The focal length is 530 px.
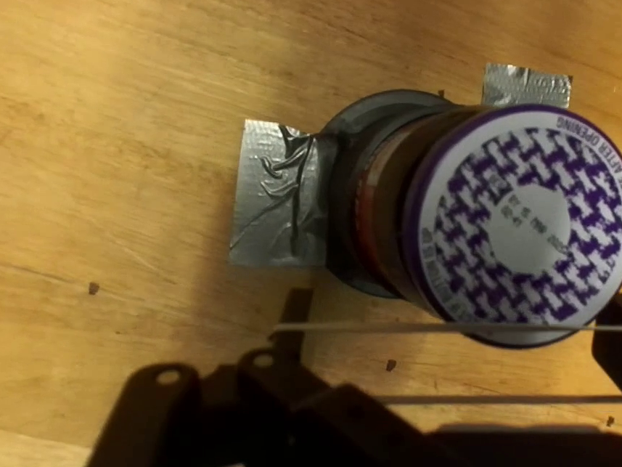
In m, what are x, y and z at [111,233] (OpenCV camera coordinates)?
(-0.090, 0.000, 0.249)

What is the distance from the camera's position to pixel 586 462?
8.4 cm

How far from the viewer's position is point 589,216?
13.2 centimetres

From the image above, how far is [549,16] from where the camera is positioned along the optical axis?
26.2cm

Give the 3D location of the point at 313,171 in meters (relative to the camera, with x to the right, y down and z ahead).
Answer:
(0.002, -0.030, 0.255)

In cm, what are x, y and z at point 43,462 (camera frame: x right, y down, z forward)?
(-12.1, 10.5, 25.5)

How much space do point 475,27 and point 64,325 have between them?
0.789 feet

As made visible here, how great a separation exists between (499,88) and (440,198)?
0.165 metres

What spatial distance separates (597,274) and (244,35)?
18.5 centimetres

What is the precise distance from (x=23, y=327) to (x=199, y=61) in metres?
0.143

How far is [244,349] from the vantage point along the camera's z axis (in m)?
0.262

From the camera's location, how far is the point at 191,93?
24.8cm

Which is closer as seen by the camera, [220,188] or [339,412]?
[339,412]

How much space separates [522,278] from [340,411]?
0.066m

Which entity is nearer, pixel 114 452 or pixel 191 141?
pixel 114 452

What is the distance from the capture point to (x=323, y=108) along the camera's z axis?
25.5cm

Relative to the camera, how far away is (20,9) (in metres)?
0.236

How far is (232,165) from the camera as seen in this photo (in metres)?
0.253

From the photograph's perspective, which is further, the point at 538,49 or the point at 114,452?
the point at 538,49

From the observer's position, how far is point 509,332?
5.22 inches

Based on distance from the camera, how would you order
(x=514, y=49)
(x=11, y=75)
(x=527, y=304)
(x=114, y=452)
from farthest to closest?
(x=514, y=49), (x=11, y=75), (x=527, y=304), (x=114, y=452)

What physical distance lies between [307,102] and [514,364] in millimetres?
178

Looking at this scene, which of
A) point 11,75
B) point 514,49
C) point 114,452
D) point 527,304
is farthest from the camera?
point 514,49
